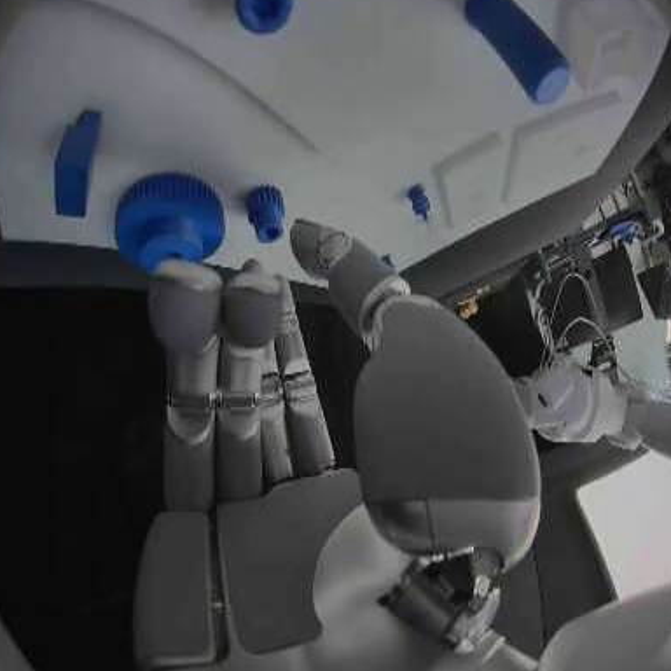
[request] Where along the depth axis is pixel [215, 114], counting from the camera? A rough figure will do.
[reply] About 7cm.
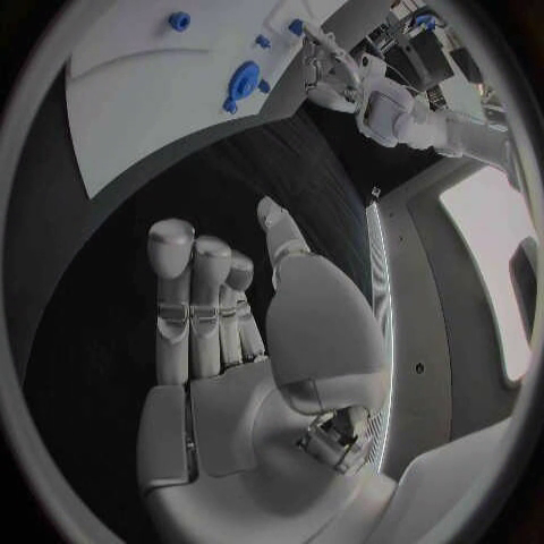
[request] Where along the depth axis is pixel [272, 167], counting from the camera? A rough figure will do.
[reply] About 102cm.
